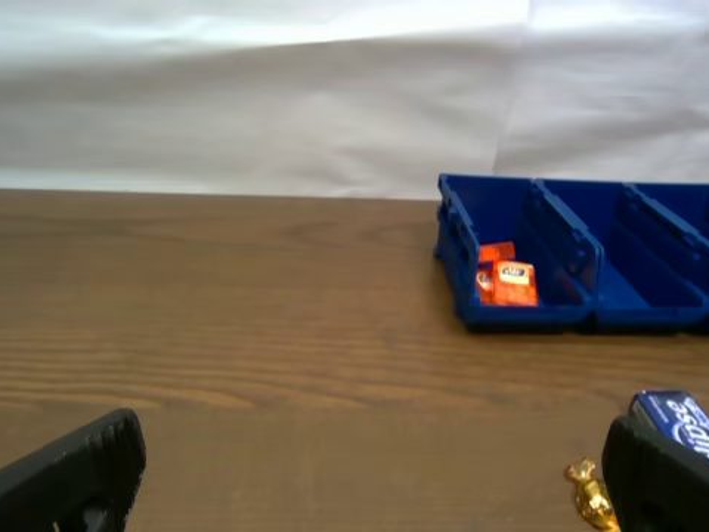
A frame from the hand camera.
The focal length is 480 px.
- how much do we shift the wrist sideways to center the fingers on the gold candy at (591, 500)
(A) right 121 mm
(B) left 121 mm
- (A)
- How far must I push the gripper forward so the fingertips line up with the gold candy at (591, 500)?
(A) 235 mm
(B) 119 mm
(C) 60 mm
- (B)
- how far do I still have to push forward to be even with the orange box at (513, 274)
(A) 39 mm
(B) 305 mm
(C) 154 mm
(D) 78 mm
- (B)
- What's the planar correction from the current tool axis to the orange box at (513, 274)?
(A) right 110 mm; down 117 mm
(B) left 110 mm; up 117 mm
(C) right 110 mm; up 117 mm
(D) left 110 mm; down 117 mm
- (A)
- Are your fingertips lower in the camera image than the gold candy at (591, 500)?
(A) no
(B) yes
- (A)
